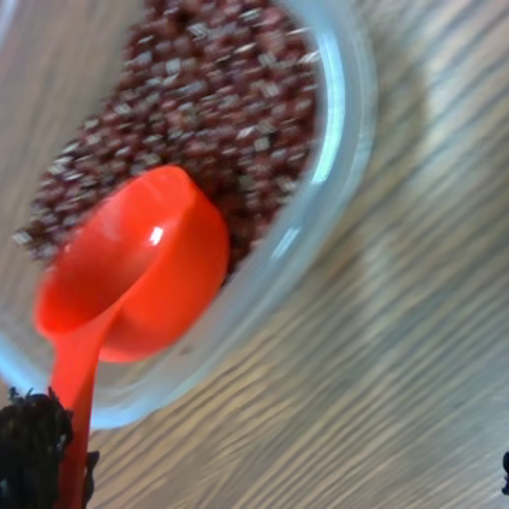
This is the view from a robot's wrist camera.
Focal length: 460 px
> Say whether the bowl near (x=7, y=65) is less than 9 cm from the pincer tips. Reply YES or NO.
NO.
